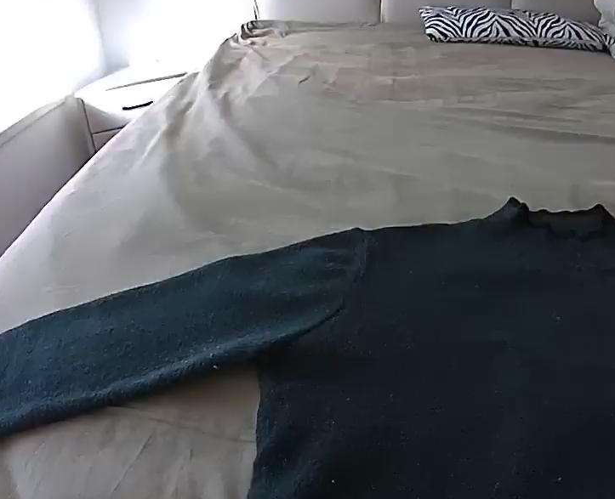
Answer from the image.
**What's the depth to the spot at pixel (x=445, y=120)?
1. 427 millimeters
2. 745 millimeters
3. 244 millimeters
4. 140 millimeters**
2. 745 millimeters

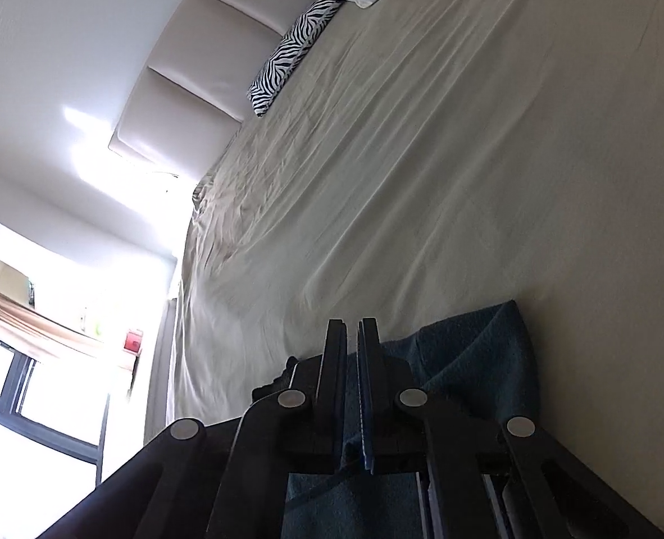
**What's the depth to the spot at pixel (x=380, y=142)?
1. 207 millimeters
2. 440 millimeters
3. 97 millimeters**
2. 440 millimeters

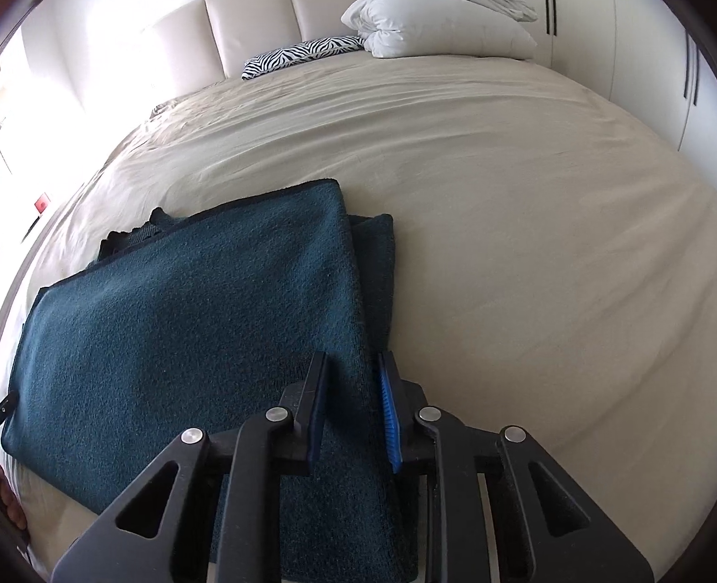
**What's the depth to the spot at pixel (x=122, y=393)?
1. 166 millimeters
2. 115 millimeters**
2. 115 millimeters

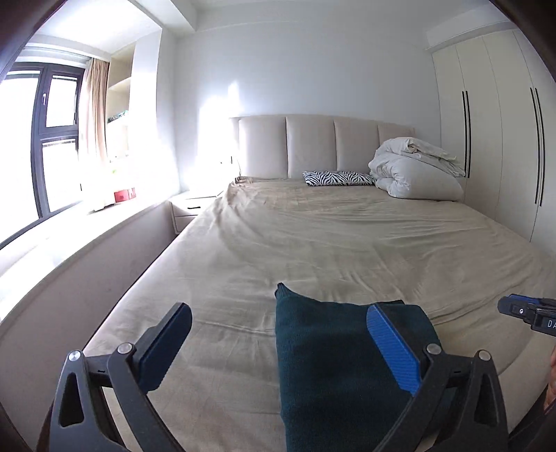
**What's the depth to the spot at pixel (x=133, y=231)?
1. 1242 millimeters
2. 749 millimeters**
1. 1242 millimeters

